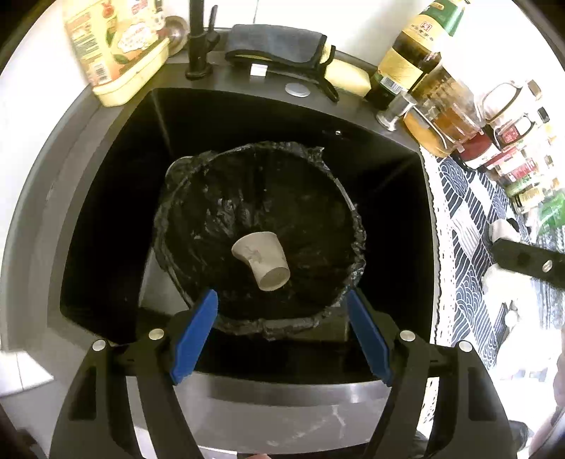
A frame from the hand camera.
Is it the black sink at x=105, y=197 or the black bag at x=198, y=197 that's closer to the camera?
black sink
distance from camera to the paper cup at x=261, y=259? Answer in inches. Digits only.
12.4
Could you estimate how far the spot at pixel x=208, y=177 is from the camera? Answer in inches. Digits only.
11.0
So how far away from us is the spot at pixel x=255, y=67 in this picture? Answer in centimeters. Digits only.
23.6
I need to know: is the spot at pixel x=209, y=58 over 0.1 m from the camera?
yes
